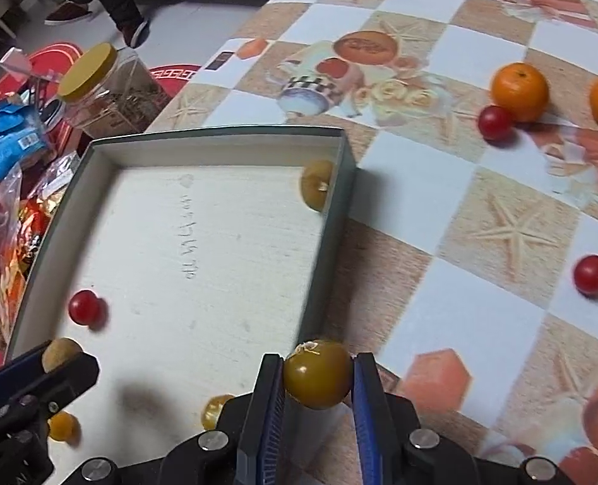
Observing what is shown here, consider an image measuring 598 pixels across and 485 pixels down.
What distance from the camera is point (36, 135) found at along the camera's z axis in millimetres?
541

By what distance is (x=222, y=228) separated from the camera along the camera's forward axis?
23.3cm

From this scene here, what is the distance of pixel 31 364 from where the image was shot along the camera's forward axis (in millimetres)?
162

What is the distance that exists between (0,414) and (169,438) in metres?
0.098

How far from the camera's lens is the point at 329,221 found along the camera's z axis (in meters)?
0.184

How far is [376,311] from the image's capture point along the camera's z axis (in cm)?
18.9

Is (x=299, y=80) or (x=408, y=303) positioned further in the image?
(x=299, y=80)

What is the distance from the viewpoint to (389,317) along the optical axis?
185 mm

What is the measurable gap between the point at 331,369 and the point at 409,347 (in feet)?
0.274

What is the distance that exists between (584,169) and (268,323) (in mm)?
205

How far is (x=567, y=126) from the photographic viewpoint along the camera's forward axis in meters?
0.195

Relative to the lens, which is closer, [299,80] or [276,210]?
[276,210]

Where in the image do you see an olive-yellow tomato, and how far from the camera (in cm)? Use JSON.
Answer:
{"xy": [317, 373], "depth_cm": 10.6}

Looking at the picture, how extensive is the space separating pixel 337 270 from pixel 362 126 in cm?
9.9

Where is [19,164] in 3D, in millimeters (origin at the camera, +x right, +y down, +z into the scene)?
(-458, -136, 509)

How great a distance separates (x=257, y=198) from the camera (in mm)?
236

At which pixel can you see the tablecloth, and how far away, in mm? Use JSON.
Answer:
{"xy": [452, 192], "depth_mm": 202}

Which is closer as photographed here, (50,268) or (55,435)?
(55,435)

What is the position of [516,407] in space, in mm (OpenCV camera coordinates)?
(100, 75, 147)
